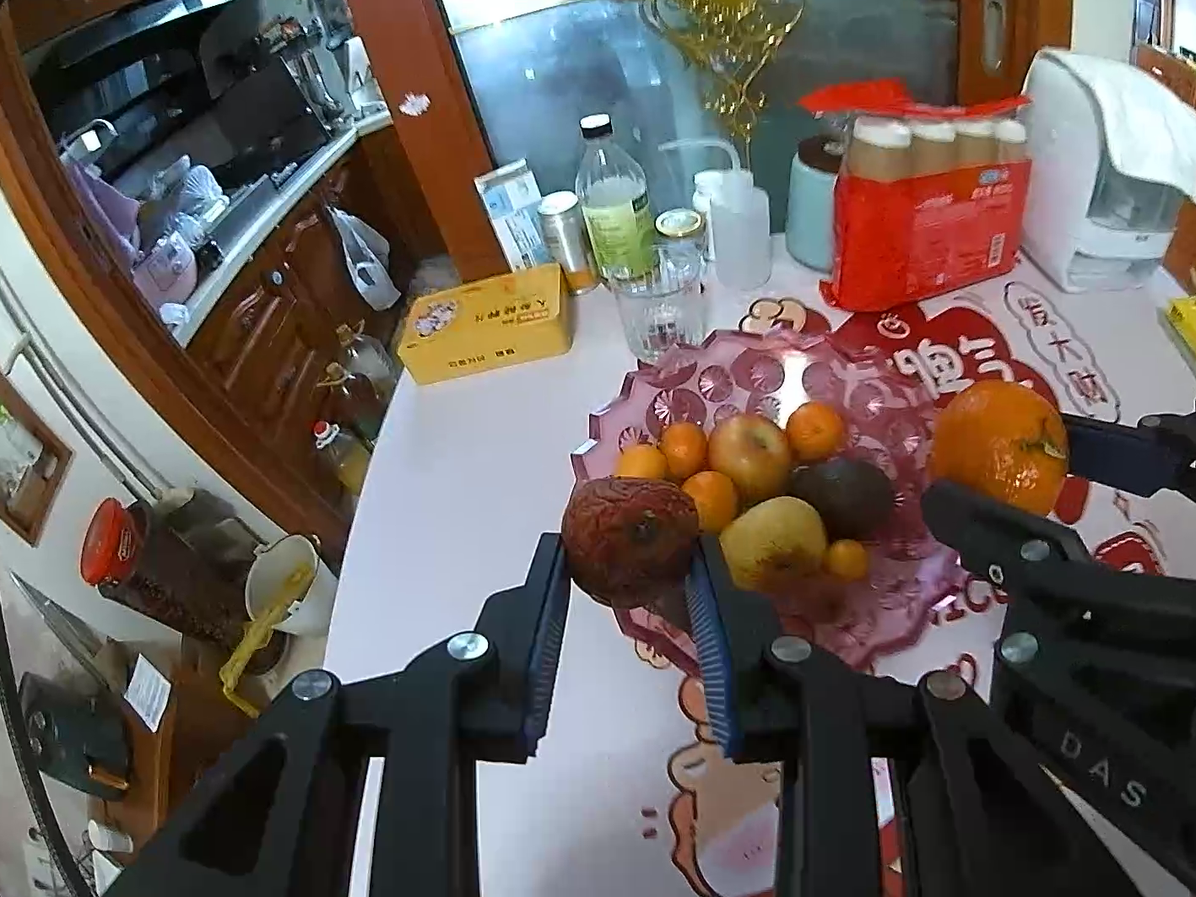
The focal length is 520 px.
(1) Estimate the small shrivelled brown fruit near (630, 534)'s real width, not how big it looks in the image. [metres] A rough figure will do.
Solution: About 0.03 m
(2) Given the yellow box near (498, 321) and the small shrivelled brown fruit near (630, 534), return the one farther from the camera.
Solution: The yellow box
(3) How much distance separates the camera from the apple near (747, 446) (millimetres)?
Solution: About 351 mm
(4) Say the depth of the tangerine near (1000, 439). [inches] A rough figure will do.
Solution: About 4 in
